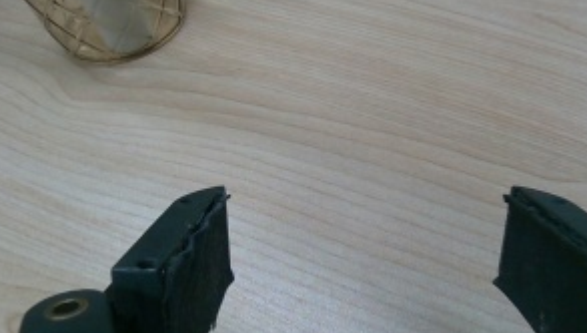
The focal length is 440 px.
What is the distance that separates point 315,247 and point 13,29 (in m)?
0.225

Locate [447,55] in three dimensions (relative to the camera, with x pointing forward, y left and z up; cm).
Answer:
(20.2, -7.3, 5.2)

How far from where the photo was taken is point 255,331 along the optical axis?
0.140 m

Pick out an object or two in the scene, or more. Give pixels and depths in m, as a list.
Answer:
- cup (105, 1): 0.207 m

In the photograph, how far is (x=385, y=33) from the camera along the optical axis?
8.58 inches

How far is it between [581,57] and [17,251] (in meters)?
0.251

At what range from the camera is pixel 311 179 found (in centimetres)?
17.2

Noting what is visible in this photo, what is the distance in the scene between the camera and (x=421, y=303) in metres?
0.137

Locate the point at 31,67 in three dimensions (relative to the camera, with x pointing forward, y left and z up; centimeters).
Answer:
(23.9, 13.6, 5.1)

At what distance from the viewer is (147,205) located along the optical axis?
17.6 cm

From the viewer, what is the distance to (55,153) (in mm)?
200

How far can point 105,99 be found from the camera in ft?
0.712

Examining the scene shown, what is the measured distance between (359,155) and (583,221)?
105mm

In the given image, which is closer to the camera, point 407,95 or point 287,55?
point 407,95

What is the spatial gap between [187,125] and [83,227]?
2.35 inches

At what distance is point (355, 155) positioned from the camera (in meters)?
0.176

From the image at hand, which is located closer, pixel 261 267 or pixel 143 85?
pixel 261 267

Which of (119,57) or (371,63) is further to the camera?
(119,57)
